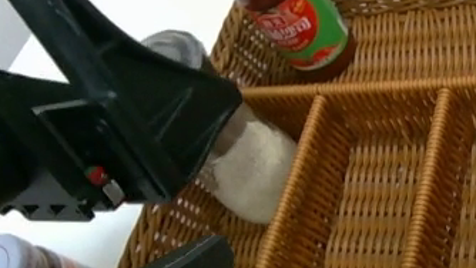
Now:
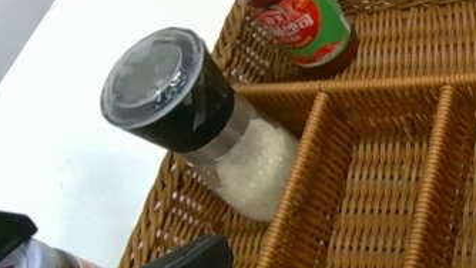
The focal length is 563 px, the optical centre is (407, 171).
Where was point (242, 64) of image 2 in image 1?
[240, 67]
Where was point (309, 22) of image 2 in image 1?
[307, 25]
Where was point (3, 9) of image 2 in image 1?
[0, 12]
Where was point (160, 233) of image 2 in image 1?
[158, 235]
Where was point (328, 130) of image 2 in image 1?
[326, 133]
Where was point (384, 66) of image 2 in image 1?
[381, 69]
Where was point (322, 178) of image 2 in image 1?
[320, 181]
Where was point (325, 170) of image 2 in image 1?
[323, 173]
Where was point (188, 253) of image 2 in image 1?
on the gripper
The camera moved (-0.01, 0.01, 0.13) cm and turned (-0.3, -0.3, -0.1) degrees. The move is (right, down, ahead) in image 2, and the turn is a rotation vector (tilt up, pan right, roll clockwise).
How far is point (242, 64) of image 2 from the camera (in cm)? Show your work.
Match in image 1: (240, 67)
Lens distortion: small
Without the rotation = (240, 67) rotated by (0.3, 0.3, 0.1) degrees = (243, 64)
Parallax in x = 243 - 242 = 1 px, too small to triangulate
Estimated depth ≈ 41.6 cm
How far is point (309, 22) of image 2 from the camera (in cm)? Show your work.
Match in image 1: (307, 25)
Lens distortion: small
Without the rotation = (307, 25) rotated by (0.3, 0.3, 0.1) degrees = (310, 22)
Parallax in x = 310 - 309 = 1 px, too small to triangulate
Estimated depth ≈ 38.1 cm
